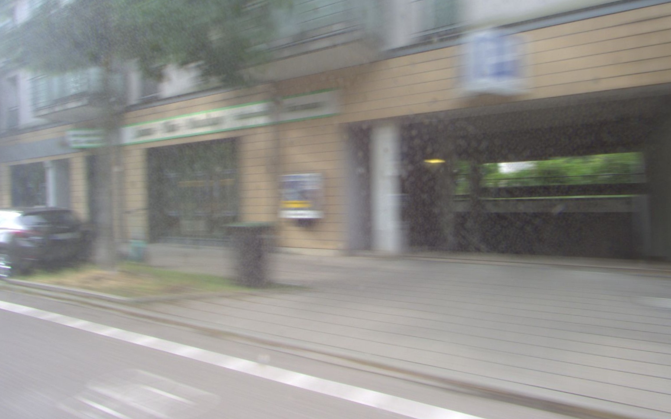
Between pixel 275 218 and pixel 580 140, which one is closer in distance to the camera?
pixel 275 218

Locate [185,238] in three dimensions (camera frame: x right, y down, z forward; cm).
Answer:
(-469, 86, 1315)

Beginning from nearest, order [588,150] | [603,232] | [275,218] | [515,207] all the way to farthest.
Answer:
[275,218]
[588,150]
[515,207]
[603,232]

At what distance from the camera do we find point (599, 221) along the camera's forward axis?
22.9 m

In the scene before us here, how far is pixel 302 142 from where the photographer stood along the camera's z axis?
10.3 meters

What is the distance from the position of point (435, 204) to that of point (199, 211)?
8.53 m

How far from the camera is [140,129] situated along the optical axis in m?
13.5

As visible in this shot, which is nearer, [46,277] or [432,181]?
[46,277]

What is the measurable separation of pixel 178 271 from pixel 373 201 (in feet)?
17.6

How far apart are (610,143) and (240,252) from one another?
44.4ft

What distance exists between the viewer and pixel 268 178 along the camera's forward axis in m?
10.9

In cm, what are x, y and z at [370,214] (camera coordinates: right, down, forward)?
(92, 13, 1119)

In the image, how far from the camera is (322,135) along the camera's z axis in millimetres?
10051

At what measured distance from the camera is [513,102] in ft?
25.9

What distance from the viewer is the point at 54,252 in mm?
8653

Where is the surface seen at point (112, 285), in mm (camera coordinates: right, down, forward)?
(-3871, 1266, 7281)

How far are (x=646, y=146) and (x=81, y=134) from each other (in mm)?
19539

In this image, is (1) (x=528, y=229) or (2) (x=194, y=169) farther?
(1) (x=528, y=229)

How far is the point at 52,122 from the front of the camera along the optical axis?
16.4 m

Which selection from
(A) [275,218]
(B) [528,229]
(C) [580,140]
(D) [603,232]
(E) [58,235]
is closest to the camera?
(E) [58,235]

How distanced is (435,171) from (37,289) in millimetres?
12812

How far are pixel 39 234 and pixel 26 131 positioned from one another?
11804mm

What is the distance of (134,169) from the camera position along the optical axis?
13706mm
